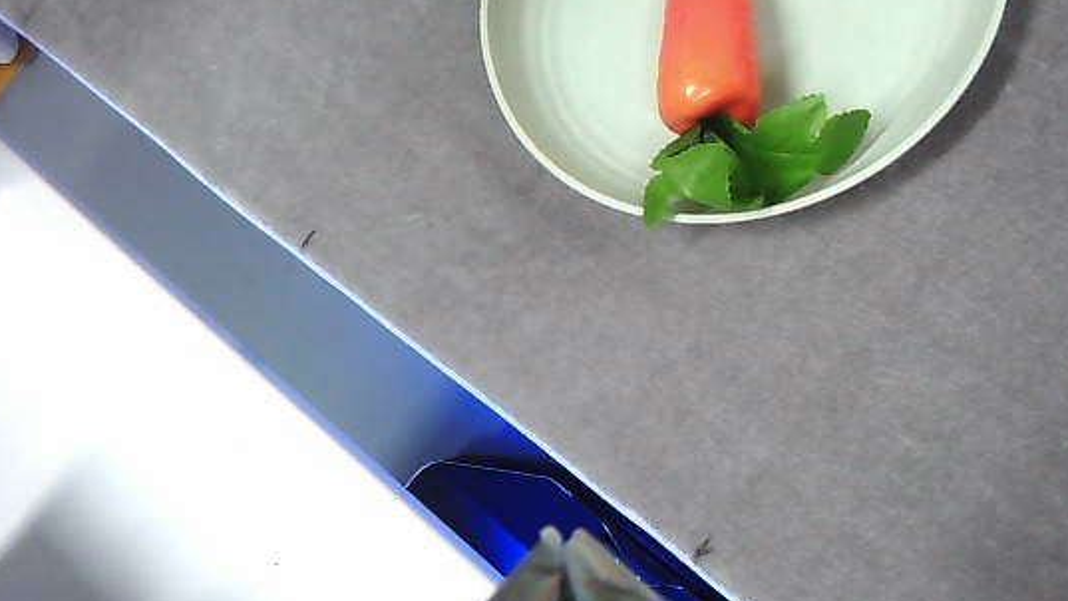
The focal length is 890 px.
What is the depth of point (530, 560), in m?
0.121
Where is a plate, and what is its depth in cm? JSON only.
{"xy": [880, 6], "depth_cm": 35.1}
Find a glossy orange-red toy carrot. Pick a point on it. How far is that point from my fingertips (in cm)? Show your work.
Where the fingertips would meet: at (566, 560), depth ~ 13.4 cm
Glossy orange-red toy carrot: at (707, 70), depth ~ 32.4 cm
Ahead = object depth - fingertip depth = 32.4 - 13.4 = 19.0 cm
Right of the fingertips ~ 5.1 cm
Down from the fingertips ~ -14.0 cm
Distance = sqrt(ahead**2 + right**2 + down**2) = sqrt(19.0**2 + 5.1**2 + (-14.0)**2) = 24.1 cm
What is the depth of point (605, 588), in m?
0.113
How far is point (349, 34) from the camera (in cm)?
41.9
